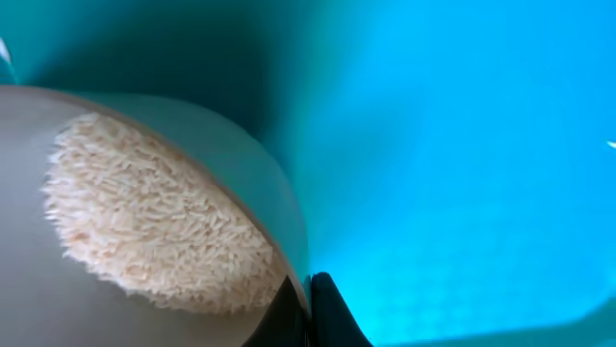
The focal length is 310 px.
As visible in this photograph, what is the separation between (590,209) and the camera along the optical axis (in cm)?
14.9

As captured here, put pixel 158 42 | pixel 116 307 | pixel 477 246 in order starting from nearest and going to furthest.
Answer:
pixel 158 42 < pixel 116 307 < pixel 477 246

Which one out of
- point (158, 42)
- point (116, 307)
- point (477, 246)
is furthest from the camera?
point (477, 246)

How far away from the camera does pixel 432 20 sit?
0.11 metres

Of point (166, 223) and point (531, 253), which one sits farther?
point (531, 253)

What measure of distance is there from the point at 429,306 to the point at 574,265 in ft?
0.26

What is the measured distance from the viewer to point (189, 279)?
132 mm

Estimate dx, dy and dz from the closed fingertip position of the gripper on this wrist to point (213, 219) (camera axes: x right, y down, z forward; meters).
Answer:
(-0.036, -0.016, 0.025)

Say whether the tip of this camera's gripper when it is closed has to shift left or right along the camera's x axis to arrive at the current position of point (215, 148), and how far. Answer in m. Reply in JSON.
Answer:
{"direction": "left", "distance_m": 0.025}

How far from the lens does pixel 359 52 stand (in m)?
0.11

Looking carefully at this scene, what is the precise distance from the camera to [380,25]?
10.6cm

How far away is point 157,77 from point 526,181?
159mm

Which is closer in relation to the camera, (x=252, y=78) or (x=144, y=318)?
(x=252, y=78)

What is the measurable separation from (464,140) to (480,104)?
0.01 m

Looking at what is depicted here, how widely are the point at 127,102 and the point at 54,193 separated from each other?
48 mm

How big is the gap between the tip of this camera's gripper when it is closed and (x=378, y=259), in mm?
71

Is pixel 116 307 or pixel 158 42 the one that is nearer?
pixel 158 42

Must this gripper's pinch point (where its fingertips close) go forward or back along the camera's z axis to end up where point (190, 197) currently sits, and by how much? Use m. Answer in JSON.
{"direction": "forward", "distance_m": 0.022}

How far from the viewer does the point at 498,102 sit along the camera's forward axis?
12.1 cm

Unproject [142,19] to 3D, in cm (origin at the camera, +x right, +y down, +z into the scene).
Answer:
(-5.4, -5.0, 10.1)

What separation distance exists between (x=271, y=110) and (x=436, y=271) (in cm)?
11.8

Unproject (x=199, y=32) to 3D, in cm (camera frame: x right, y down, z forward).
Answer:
(-3.6, -4.7, 10.4)

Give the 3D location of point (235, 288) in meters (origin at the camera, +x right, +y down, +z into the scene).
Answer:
(-0.031, 0.048, 0.131)

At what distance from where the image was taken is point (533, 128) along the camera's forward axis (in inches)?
5.00

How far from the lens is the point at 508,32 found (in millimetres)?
109

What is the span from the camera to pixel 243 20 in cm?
10.3
